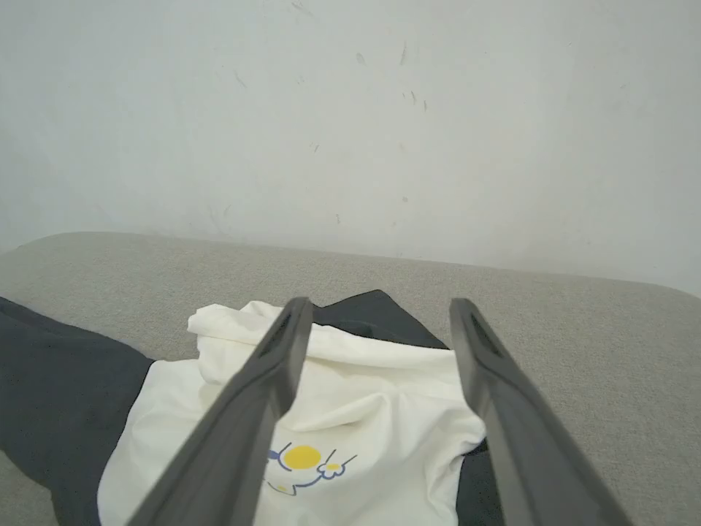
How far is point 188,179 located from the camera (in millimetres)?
723

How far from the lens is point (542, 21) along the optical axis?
1.439 feet

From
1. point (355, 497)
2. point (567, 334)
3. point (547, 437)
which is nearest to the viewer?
point (547, 437)

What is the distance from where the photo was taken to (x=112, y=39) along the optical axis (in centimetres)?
61.2

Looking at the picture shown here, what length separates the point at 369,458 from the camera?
224 millimetres

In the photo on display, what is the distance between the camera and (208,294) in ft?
1.445

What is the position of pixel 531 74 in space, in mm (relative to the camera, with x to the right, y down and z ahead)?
(249, -262, 473)

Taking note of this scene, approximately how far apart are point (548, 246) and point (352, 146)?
1.242 ft

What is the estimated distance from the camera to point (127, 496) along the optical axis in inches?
10.00

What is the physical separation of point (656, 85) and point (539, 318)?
1.198ft

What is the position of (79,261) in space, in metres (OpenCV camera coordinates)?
(-0.391, -0.002, 0.546)

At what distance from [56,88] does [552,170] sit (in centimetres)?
88.9

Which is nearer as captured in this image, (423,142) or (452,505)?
(452,505)

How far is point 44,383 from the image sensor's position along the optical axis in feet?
1.092

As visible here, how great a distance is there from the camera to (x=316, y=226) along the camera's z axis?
70.3 centimetres

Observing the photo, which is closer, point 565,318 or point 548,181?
point 565,318

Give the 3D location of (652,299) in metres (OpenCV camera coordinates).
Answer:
(0.388, 0.047, 0.427)

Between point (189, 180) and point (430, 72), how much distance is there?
0.491 meters

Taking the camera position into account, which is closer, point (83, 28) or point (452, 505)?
point (452, 505)

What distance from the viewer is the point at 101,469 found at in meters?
0.270

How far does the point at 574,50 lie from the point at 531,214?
24.1 centimetres

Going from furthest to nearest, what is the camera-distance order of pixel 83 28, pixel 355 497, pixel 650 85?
pixel 83 28 → pixel 650 85 → pixel 355 497

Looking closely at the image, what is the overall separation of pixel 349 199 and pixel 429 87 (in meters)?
0.230
